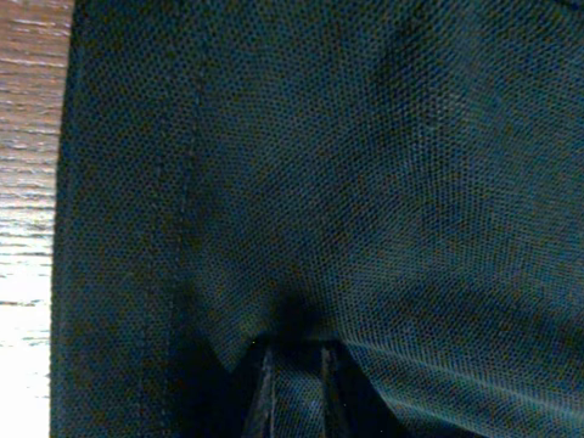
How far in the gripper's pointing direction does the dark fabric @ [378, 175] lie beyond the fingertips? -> Approx. 0.7 centimetres.
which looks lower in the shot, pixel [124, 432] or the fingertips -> Pixel [124, 432].
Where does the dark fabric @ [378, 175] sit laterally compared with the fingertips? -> Right: 1.7 centimetres.
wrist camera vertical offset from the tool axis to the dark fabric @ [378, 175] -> Up: 4.5 centimetres.
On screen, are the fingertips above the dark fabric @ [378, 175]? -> No.
